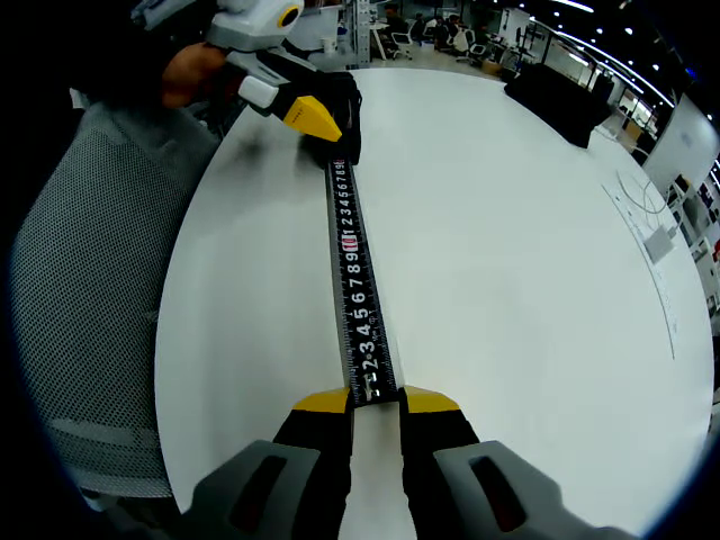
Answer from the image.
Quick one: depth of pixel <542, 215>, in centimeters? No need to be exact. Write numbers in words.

Eighteen centimetres.

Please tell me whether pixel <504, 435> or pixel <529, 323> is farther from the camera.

Pixel <529, 323>.

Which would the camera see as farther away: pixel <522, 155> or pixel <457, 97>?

Pixel <457, 97>.

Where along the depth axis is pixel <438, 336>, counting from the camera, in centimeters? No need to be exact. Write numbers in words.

Fourteen centimetres.

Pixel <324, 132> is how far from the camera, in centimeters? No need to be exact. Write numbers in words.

Sixteen centimetres.

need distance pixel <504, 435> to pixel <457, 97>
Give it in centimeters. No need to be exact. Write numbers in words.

Forty-seven centimetres.

